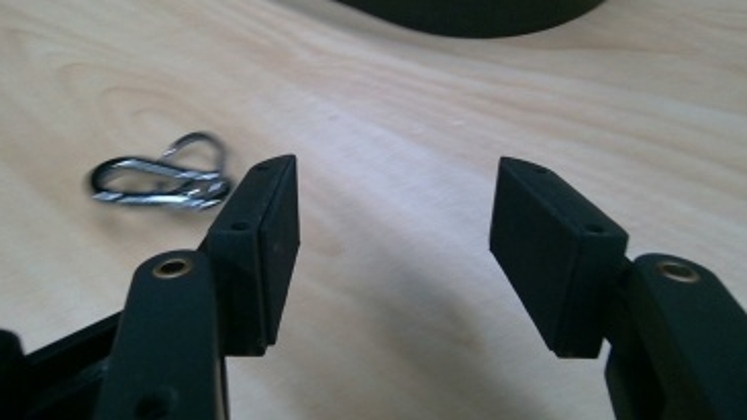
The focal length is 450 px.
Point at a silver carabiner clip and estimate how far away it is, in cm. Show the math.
Location: (184, 188)
Opposite edges: (92, 171), (221, 171)
Apparent size = 221 - 92 = 129 px
True size ~ 4.2 cm
Distance from the camera = focal length * true size / apparent size = 450 * 4.2 / 129 = 14.7 cm
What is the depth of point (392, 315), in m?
0.129
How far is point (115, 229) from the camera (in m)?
0.152
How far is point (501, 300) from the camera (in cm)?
12.8
